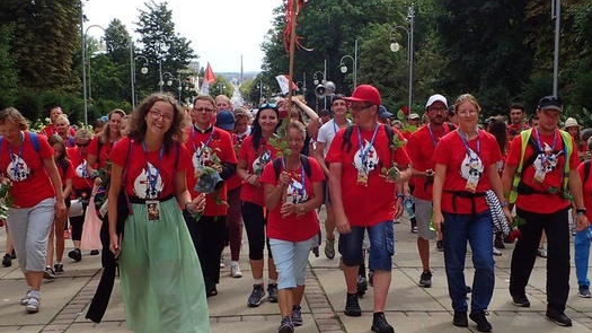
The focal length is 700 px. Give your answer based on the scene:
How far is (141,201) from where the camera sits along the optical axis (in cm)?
466

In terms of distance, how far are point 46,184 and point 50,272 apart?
173cm

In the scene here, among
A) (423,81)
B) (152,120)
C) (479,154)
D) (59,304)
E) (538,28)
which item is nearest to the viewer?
(152,120)

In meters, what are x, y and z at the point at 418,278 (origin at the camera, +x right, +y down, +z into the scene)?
(1.35, 1.22, 7.63)

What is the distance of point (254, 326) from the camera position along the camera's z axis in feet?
19.0

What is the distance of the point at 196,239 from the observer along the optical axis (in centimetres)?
628

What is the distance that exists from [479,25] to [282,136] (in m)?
34.7

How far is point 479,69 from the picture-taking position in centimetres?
3784

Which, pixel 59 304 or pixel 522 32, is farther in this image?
pixel 522 32

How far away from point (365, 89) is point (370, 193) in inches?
32.9

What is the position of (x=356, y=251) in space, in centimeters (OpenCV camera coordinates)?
(50, 69, 568)

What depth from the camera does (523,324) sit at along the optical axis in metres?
5.80

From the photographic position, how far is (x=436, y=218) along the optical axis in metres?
5.65

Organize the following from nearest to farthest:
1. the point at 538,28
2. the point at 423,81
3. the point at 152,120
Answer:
the point at 152,120 → the point at 538,28 → the point at 423,81

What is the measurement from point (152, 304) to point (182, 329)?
0.29m

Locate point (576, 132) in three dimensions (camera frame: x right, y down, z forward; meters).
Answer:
(4.21, -0.51, 10.39)

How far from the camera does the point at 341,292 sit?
22.8ft

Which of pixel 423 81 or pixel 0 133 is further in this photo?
pixel 423 81

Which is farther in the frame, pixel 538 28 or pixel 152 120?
pixel 538 28

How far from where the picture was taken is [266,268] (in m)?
8.31

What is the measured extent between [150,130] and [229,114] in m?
3.10

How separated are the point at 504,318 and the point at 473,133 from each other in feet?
5.37

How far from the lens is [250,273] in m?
7.99
